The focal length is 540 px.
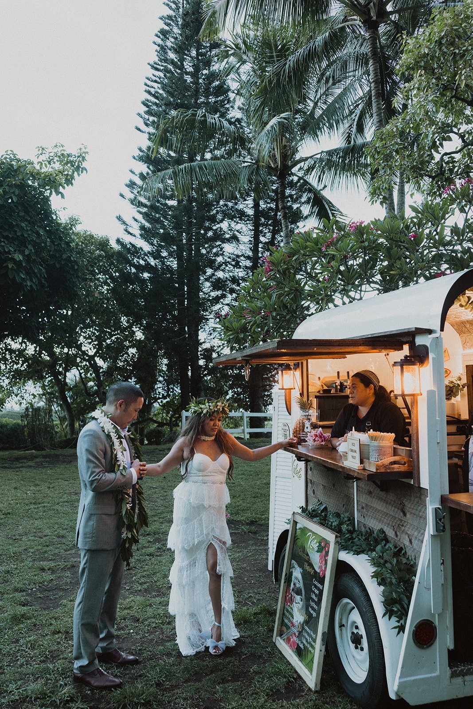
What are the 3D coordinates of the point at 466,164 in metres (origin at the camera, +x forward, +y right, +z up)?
(7.02, 2.97, 2.45)

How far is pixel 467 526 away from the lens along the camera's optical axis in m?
4.25

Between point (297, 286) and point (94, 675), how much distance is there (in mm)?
5466

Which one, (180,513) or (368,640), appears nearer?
(368,640)

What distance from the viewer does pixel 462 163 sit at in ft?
23.2

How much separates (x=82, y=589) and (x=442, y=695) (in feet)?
7.50

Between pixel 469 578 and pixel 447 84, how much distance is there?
549 cm

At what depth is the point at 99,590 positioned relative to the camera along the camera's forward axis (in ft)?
11.9

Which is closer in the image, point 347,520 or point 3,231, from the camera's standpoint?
point 347,520

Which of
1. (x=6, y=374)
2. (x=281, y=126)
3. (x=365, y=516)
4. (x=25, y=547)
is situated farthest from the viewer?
(x=6, y=374)

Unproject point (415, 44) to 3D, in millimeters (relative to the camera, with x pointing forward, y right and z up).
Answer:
(6336, 2084, 3612)

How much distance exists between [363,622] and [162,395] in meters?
21.0

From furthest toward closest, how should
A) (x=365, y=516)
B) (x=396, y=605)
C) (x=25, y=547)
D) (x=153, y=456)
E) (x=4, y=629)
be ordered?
(x=153, y=456) → (x=25, y=547) → (x=4, y=629) → (x=365, y=516) → (x=396, y=605)

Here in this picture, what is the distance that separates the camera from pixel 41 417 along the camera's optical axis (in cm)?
1942

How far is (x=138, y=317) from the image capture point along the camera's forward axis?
74.8ft

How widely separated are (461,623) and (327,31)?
12.1 meters

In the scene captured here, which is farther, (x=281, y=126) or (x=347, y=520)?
(x=281, y=126)

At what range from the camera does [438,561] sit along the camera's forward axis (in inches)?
119

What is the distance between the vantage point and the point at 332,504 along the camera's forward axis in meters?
4.46

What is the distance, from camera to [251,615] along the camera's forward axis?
4.93 meters

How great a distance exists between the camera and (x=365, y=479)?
3367 mm

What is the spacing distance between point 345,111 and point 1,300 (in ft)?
34.1

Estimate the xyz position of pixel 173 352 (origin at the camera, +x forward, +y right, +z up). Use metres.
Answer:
(23.23, -2.69, 0.09)
